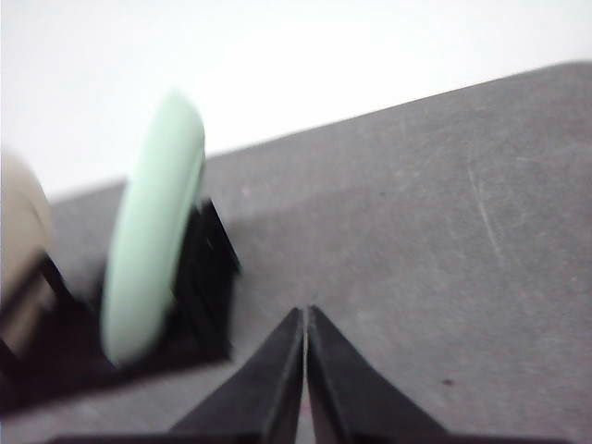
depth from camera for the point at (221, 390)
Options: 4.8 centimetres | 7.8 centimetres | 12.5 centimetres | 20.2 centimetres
7.8 centimetres
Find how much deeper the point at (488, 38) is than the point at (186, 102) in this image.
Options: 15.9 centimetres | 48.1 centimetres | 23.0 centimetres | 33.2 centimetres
33.2 centimetres
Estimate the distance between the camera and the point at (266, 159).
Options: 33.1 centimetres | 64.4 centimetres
64.4 centimetres
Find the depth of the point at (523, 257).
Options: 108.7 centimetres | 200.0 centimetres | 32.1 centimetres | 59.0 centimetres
32.1 centimetres
